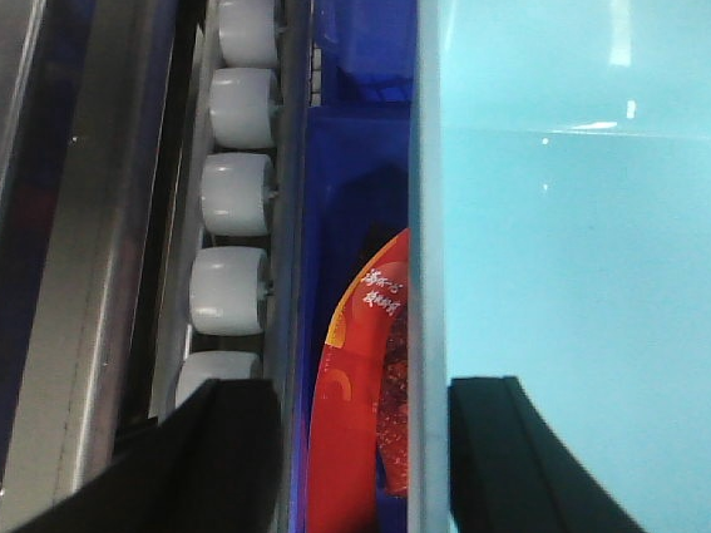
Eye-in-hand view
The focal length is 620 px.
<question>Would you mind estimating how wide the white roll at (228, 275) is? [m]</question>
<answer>0.031 m.</answer>
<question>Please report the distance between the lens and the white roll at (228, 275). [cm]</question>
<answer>24.8 cm.</answer>
